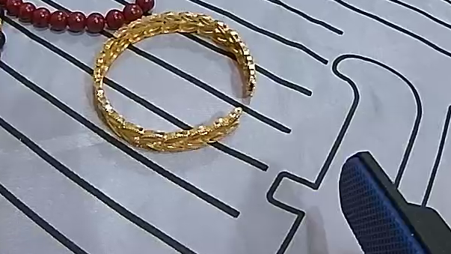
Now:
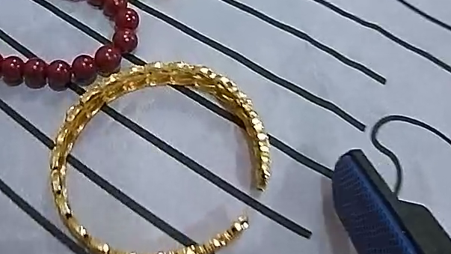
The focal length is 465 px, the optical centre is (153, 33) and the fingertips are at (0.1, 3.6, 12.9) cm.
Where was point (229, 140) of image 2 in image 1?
[225, 67]
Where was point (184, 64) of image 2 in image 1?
[191, 14]
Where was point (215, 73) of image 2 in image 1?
[213, 22]
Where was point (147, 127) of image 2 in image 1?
[163, 59]
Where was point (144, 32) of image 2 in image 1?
out of view
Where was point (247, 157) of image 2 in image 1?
[239, 78]
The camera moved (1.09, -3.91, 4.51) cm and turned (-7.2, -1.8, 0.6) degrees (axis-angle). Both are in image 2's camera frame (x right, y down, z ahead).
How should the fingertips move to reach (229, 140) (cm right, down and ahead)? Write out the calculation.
In image 1: (225, 67)
Lens distortion: small
Corrected for the turn = (225, 67) rotated by (7.2, 1.8, -0.6) degrees = (240, 8)
Shift in y = 8 - 140 = -132 px
Pixels from centre = 8 - 33 = -25 px
Depth = (focal length × move down - pixels from centre × move ahead) / shift = (465 × (-3.91) - (-25) × 4.51) / (-132) = (-1818.15 - (-112.75)) / (-132) = -1705.4 / (-132) = 12.9 cm
Right of the camera = (x - centre x) × depth / focal length = (229 - 153) × 12.9 / 465 = 2.1 cm
Down from the camera = (y - centre y) × depth / focal length = (140 - 33) × 12.9 / 465 = 3.0 cm
Offset = (right, down, depth) - fingertips = (2.1, 3.0, 12.9) - (0.1, 3.6, 12.9) = (2.0, -0.6, 0.0) cm
Would the fingertips close on that exact spot? maybe
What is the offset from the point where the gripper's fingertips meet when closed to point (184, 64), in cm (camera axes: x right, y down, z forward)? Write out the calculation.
In image 1: (191, 14)
Lens distortion: small
Corrected for the turn = (191, 14) rotated by (7.2, 1.8, -0.6) degrees = (206, -46)
Shift in y = -46 - 64 = -110 px
Pixels from centre = -46 - 33 = -79 px
Depth = (focal length × move down - pixels from centre × move ahead) / shift = (465 × (-3.91) - (-79) × 4.51) / (-110) = (-1818.15 - (-356.29)) / (-110) = -1461.86 / (-110) = 13.3 cm
Right of the camera = (x - centre x) × depth / focal length = (184 - 153) × 13.3 / 465 = 0.9 cm
Down from the camera = (y - centre y) × depth / focal length = (64 - 33) × 13.3 / 465 = 0.9 cm
Offset = (right, down, depth) - fingertips = (0.9, 0.9, 13.3) - (0.1, 3.6, 12.9) = (0.8, -2.7, 0.4) cm
Would the fingertips close on that exact spot? no
